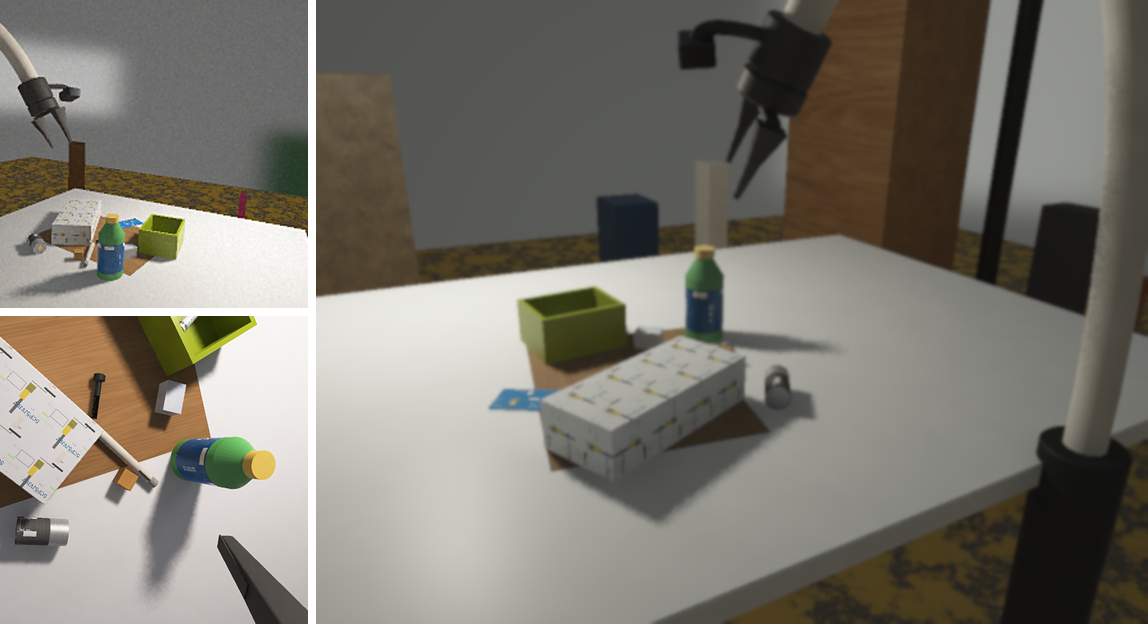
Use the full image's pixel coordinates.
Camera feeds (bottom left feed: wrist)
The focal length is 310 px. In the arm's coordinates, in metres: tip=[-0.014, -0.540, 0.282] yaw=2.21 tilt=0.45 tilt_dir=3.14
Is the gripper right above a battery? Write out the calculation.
Battery: pixel (42, 531)
Going straight down, the gripper lands at: (50, 484)
Error right in the picture ≈ -0.009 m
Error up in the picture ≈ -0.059 m
Picture right, in the arm's axes = (cos(yaw), sin(yaw)) = (cos(2.21), sin(2.21)) = (-0.597, 0.803)
Picture up, in the arm's axes = (-sin(yaw), cos(yaw)) = (-0.803, -0.597)
Move = error right × picture right + error up × picture up = -0.009 × (-0.597, 0.803) + (-0.059) × (-0.803, -0.597) = (0.053, 0.028) m
New position = tip + move = (-0.014, -0.540) + (0.053, 0.028) = (0.039, -0.512) m
Length of the move = √(0.053² + 0.028²) = 0.060 m
Lined up (within 0.02 m)? 0.060 ≥ 0.02, so no
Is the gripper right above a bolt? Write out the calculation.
Bolt: pixel (97, 393)
Going straight down, the gripper lands at: (50, 484)
Error right in the picture ≈ 0.067 m
Error up in the picture ≈ 0.106 m
Picture right, in the arm's axes = (cos(yaw), sin(yaw)) = (cos(2.21), sin(2.21)) = (-0.597, 0.803)
Picture up, in the arm's axes = (-sin(yaw), cos(yaw)) = (-0.803, -0.597)
Move = error right × picture right + error up × picture up = 0.067 × (-0.597, 0.803) + 0.106 × (-0.803, -0.597) = (-0.125, -0.009) m
New position = tip + move = (-0.014, -0.540) + (-0.125, -0.009) = (-0.139, -0.549) m
Length of the move = √((-0.125)² + (-0.009)²) = 0.125 m
Lined up (within 0.02 m)? 0.125 ≥ 0.02, so no
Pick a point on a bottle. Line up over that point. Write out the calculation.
Bottle: pixel (220, 461)
Going straight down, the gripper lands at: (50, 484)
Error right in the picture ≈ 0.181 m
Error up in the picture ≈ 0.020 m
Picture right, in the arm's axes = (cos(yaw), sin(yaw)) = (cos(2.21), sin(2.21)) = (-0.597, 0.803)
Picture up, in the arm's axes = (-sin(yaw), cos(yaw)) = (-0.803, -0.597)
Move = error right × picture right + error up × picture up = 0.181 × (-0.597, 0.803) + 0.020 × (-0.803, -0.597) = (-0.124, 0.133) m
New position = tip + move = (-0.014, -0.540) + (-0.124, 0.133) = (-0.138, -0.407) m
Length of the move = √((-0.124)² + 0.133²) = 0.182 m
Already lined up (within 0.02 m)? 0.182 ≥ 0.02, so no
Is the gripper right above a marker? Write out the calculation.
Marker: pixel (128, 460)
Going straight down, the gripper lands at: (50, 484)
Error right in the picture ≈ 0.108 m
Error up in the picture ≈ 0.021 m
Picture right, in the arm's axes = (cos(yaw), sin(yaw)) = (cos(2.21), sin(2.21)) = (-0.597, 0.803)
Picture up, in the arm's axes = (-sin(yaw), cos(yaw)) = (-0.803, -0.597)
Move = error right × picture right + error up × picture up = 0.108 × (-0.597, 0.803) + 0.021 × (-0.803, -0.597) = (-0.081, 0.074) m
New position = tip + move = (-0.014, -0.540) + (-0.081, 0.074) = (-0.095, -0.466) m
Length of the move = √((-0.081)² + 0.074²) = 0.110 m
Lined up (within 0.02 m)? 0.110 ≥ 0.02, so no
